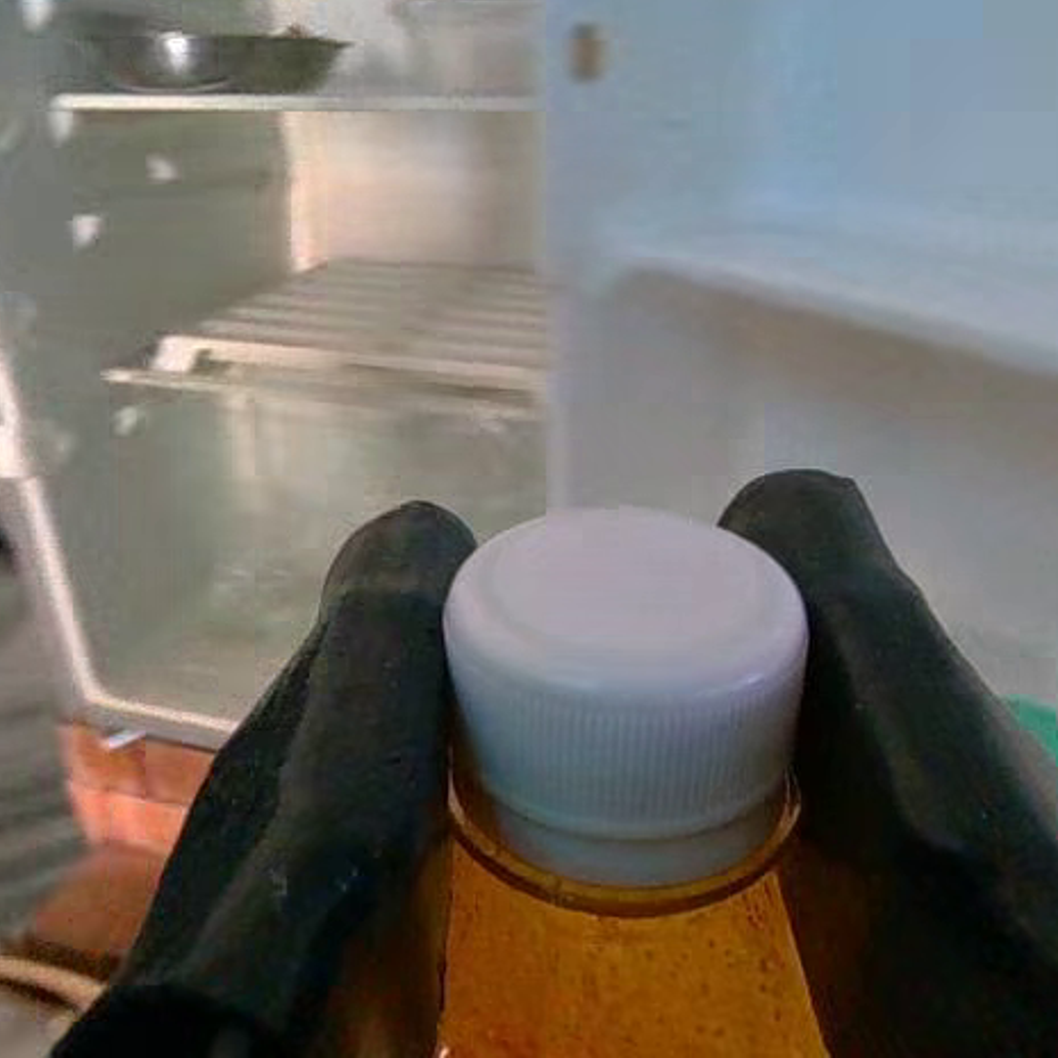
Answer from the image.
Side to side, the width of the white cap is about 26 mm.
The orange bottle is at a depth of 72 mm.
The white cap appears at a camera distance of 64 mm.
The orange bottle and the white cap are 26 mm apart.
